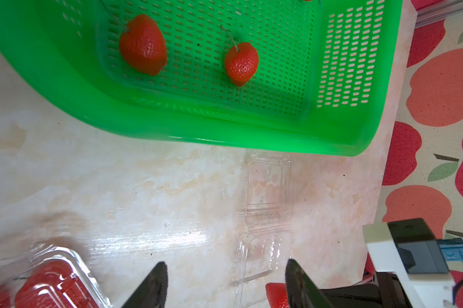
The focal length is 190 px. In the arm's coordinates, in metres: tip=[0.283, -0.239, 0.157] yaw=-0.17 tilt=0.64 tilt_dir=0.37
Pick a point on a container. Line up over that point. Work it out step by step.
Container: at (40, 297)
Going straight down, the gripper lands at: (155, 192)
Offset right in the image ≈ -0.094 m
Offset up in the image ≈ -0.052 m
Image right, in the arm's axes = (cos(yaw), sin(yaw)) = (cos(-0.17), sin(-0.17)) = (0.986, -0.169)
Image up, in the arm's axes = (-sin(yaw), cos(yaw)) = (0.169, 0.986)
Move = offset right * image right + offset up * image up = -0.094 * (0.986, -0.169) + (-0.052) * (0.169, 0.986) = (-0.101, -0.035) m
Goal = tip + move = (0.283, -0.239) + (-0.101, -0.035) = (0.182, -0.274) m
Length of the move = sqrt((-0.101)^2 + (-0.035)^2) = 0.107 m
Lined up before the move (within 0.02 m)? 0.107 >= 0.02, so no
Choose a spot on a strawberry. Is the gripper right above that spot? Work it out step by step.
Strawberry: at (142, 45)
Going straight down, the gripper lands at: (155, 192)
Offset right in the image ≈ -0.011 m
Offset up in the image ≈ 0.129 m
Image right, in the arm's axes = (cos(yaw), sin(yaw)) = (cos(-0.17), sin(-0.17)) = (0.986, -0.169)
Image up, in the arm's axes = (-sin(yaw), cos(yaw)) = (0.169, 0.986)
Move = offset right * image right + offset up * image up = -0.011 * (0.986, -0.169) + 0.129 * (0.169, 0.986) = (0.011, 0.129) m
Goal = tip + move = (0.283, -0.239) + (0.011, 0.129) = (0.294, -0.110) m
Length of the move = sqrt(0.011^2 + 0.129^2) = 0.129 m
Lined up (within 0.02 m)? 0.129 >= 0.02, so no
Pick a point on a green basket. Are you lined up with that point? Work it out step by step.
Green basket: at (308, 105)
Going straight down, the gripper lands at: (155, 192)
Offset right in the image ≈ 0.250 m
Offset up in the image ≈ 0.099 m
Image right, in the arm's axes = (cos(yaw), sin(yaw)) = (cos(-0.17), sin(-0.17)) = (0.986, -0.169)
Image up, in the arm's axes = (-sin(yaw), cos(yaw)) = (0.169, 0.986)
Move = offset right * image right + offset up * image up = 0.250 * (0.986, -0.169) + 0.099 * (0.169, 0.986) = (0.263, 0.055) m
Goal = tip + move = (0.283, -0.239) + (0.263, 0.055) = (0.546, -0.184) m
Length of the move = sqrt(0.263^2 + 0.055^2) = 0.269 m
Lined up (within 0.02 m)? 0.269 >= 0.02, so no
